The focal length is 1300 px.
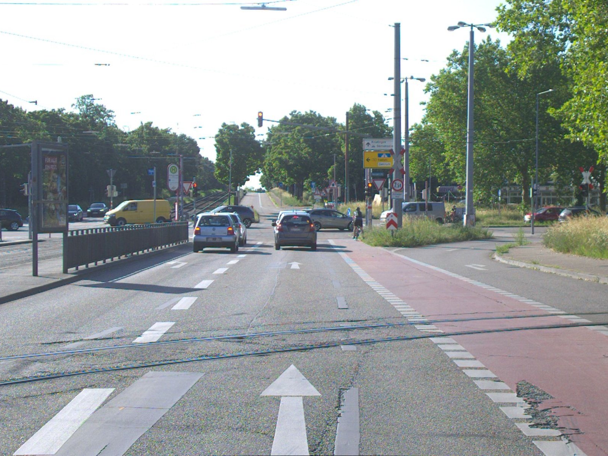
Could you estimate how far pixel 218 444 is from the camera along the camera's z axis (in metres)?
8.31

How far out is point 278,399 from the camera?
10211 millimetres

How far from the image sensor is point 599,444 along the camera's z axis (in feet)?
27.8

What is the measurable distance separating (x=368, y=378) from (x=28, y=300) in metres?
11.2

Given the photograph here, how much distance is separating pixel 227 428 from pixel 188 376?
107 inches

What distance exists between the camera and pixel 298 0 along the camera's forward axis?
45542 mm

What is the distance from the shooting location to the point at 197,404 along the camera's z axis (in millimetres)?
9971

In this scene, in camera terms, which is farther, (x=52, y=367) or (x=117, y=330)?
(x=117, y=330)

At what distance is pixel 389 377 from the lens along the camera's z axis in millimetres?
11669

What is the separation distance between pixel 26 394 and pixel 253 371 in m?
2.32

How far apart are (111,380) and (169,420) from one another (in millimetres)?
2123

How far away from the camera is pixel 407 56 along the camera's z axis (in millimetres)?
61262

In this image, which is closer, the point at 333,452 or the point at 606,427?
the point at 333,452

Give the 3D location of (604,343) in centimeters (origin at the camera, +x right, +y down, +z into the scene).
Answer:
(333, 127, 1442)

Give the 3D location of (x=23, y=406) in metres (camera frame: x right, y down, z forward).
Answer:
(-2.12, 1.34, 9.86)

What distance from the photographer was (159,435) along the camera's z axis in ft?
28.2

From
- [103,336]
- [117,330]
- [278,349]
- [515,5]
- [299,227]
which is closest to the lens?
[278,349]

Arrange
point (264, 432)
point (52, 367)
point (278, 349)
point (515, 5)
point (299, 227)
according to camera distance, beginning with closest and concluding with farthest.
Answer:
1. point (264, 432)
2. point (52, 367)
3. point (278, 349)
4. point (515, 5)
5. point (299, 227)

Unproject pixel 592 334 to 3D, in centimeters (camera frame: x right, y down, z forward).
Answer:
(341, 125, 1536)

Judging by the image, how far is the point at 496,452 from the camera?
8.13 m

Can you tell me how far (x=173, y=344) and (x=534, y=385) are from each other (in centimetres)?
465

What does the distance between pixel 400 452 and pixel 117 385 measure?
353 cm

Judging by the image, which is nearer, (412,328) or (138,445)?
(138,445)
